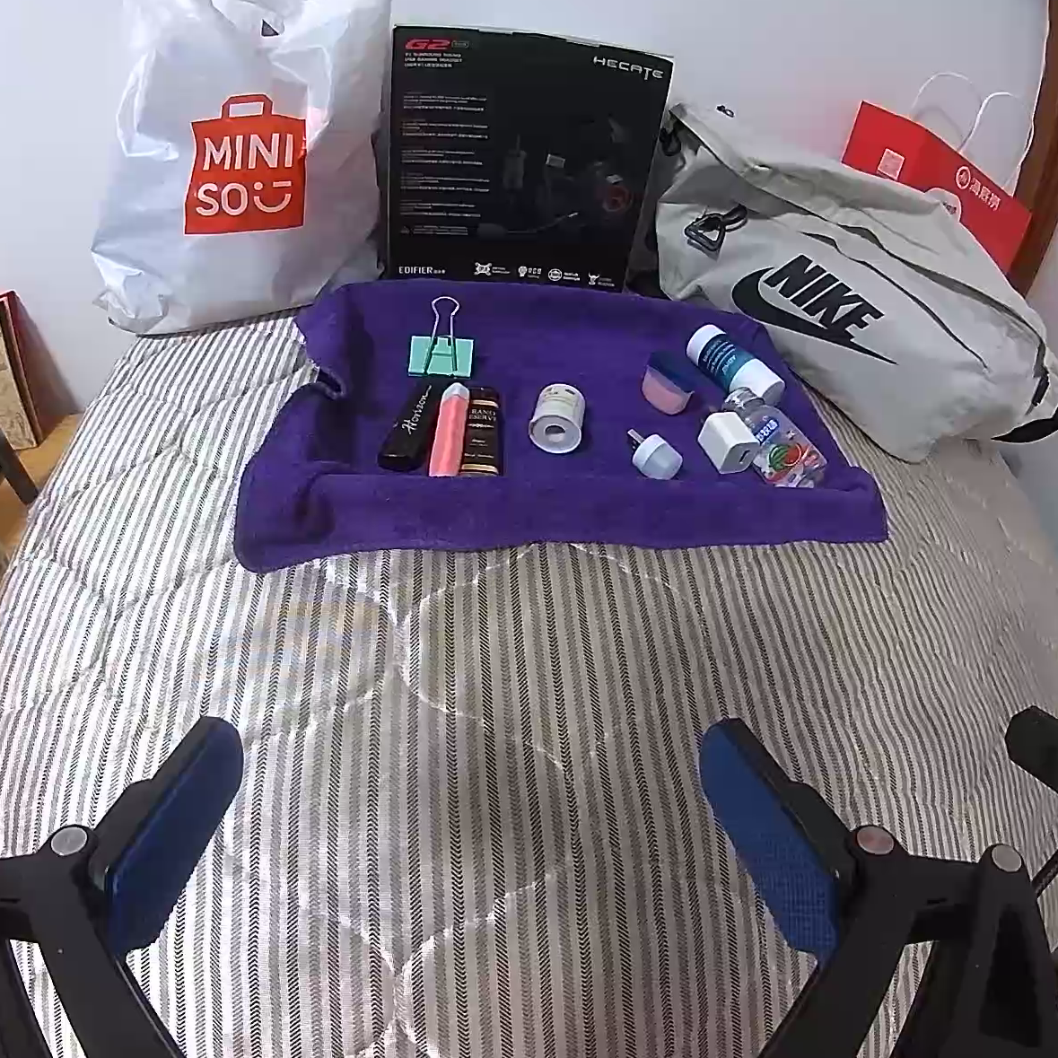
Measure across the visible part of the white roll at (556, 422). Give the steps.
Physical size ≈ 4.2 cm
Edge pixels: (553, 453), (560, 383)
Size in the image = √((560 - 553)² + (453 - 383)²) = 70 px
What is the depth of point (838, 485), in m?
0.28
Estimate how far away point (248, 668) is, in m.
0.23
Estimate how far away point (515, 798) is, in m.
0.21
